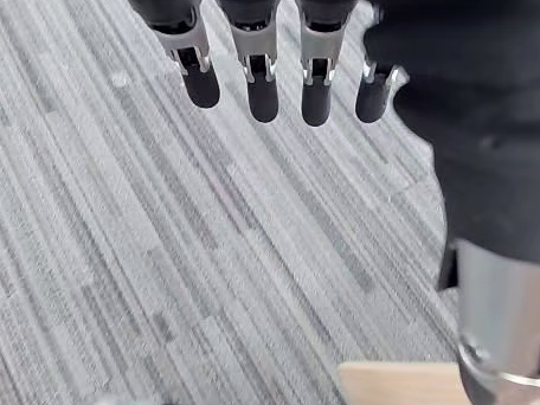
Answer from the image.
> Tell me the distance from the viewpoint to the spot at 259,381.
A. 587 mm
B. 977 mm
A. 587 mm
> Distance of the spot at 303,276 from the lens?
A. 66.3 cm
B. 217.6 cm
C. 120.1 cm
A. 66.3 cm
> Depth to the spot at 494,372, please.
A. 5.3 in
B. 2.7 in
B. 2.7 in
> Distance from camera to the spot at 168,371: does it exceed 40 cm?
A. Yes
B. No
A. Yes
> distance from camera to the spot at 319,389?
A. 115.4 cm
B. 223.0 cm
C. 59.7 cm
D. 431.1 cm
C. 59.7 cm
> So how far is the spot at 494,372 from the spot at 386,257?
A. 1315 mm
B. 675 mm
B. 675 mm
